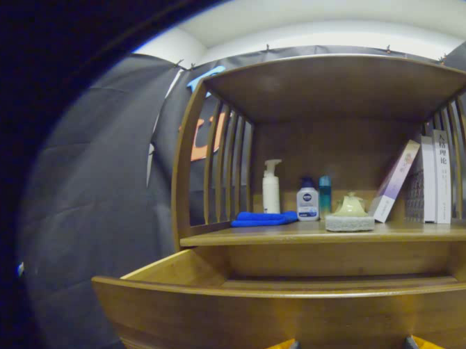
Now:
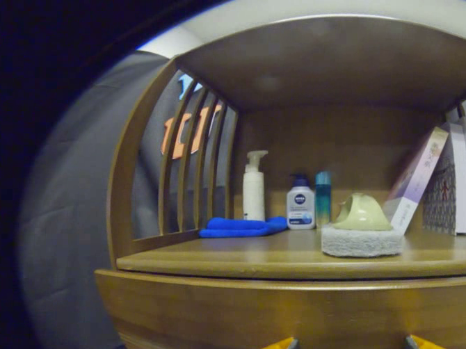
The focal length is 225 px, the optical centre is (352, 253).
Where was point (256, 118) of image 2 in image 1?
[269, 130]
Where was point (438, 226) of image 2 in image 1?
[414, 216]
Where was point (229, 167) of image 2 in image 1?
[249, 171]
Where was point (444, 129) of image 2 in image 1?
[417, 141]
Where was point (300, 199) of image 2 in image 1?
[307, 197]
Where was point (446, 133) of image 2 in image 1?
[418, 145]
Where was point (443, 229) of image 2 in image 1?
[417, 219]
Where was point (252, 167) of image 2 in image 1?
[269, 172]
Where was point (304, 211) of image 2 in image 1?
[311, 207]
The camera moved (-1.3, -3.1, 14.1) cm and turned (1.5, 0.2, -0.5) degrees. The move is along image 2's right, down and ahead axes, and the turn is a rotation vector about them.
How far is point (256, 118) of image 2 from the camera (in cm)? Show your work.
Same point in image 1: (269, 130)
Lens distortion: too large to triangulate
Estimated depth ≈ 42.7 cm
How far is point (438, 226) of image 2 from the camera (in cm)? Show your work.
Same point in image 1: (414, 216)
Lens distortion: too large to triangulate
Estimated depth ≈ 42.0 cm
